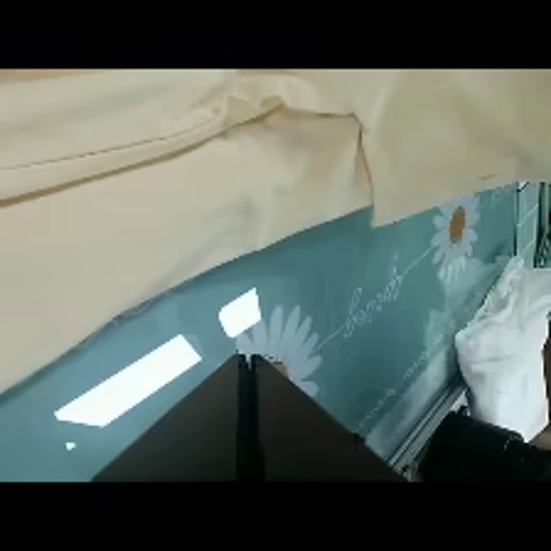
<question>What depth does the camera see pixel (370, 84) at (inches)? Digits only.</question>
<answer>15.6</answer>
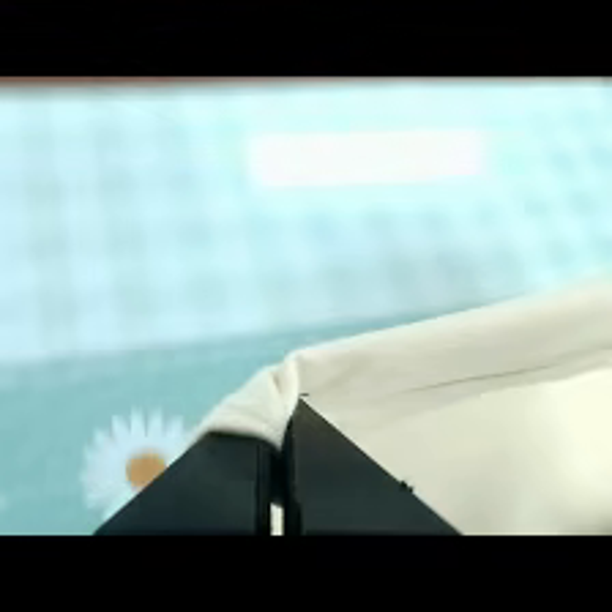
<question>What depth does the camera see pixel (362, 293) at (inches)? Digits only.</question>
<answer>29.8</answer>
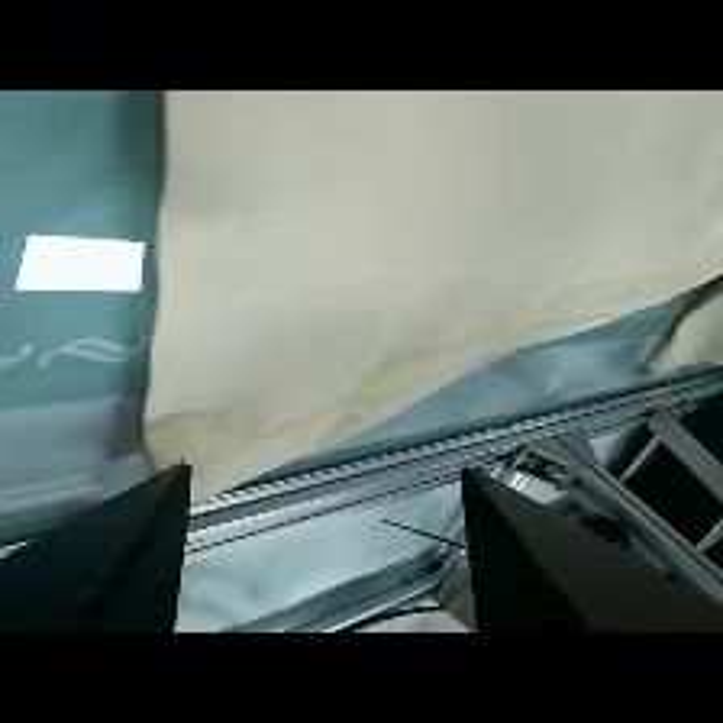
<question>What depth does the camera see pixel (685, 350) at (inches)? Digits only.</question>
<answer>21.9</answer>
